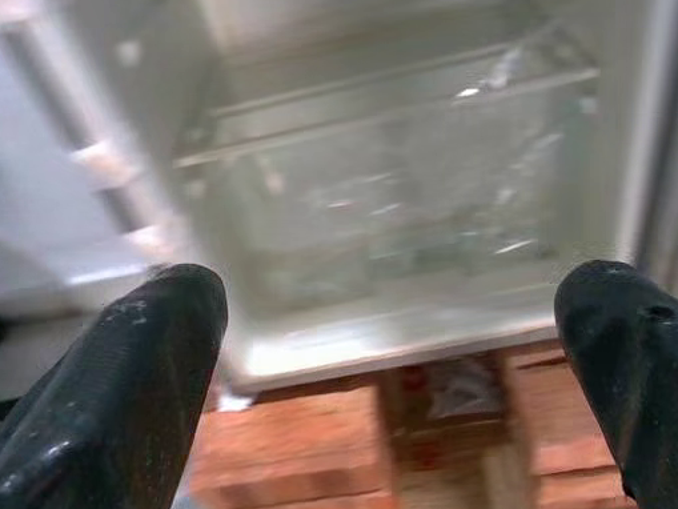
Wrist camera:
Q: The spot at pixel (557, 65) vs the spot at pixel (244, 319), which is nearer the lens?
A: the spot at pixel (557, 65)
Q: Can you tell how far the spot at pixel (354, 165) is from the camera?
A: 53.6cm
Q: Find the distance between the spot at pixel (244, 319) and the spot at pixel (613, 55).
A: 43.7cm
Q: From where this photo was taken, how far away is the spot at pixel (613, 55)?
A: 41.8cm
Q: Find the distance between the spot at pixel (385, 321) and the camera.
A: 61.8cm
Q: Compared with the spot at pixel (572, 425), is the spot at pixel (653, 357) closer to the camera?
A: yes
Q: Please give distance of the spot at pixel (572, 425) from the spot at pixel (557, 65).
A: 34.3cm
